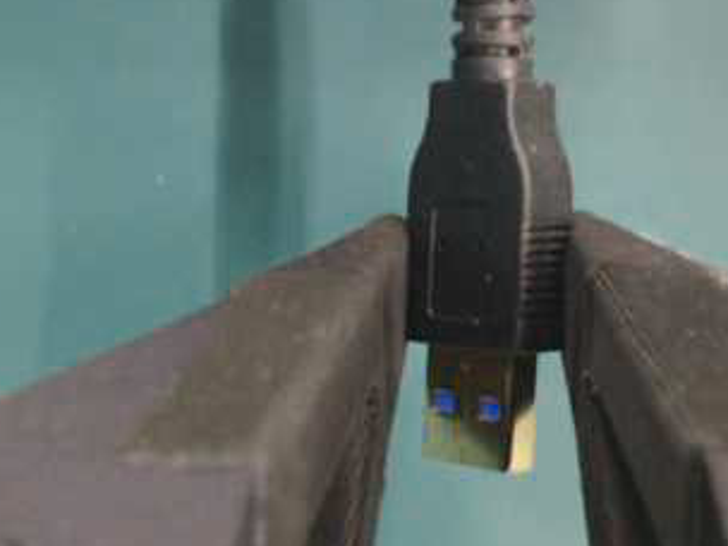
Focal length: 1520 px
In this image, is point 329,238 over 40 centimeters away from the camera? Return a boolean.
false
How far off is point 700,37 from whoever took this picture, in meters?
0.189 meters
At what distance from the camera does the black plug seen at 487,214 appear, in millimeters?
151 millimeters
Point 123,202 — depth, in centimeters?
18.5 centimeters
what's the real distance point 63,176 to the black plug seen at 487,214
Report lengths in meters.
0.059 meters
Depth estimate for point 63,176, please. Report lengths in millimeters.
185 millimeters
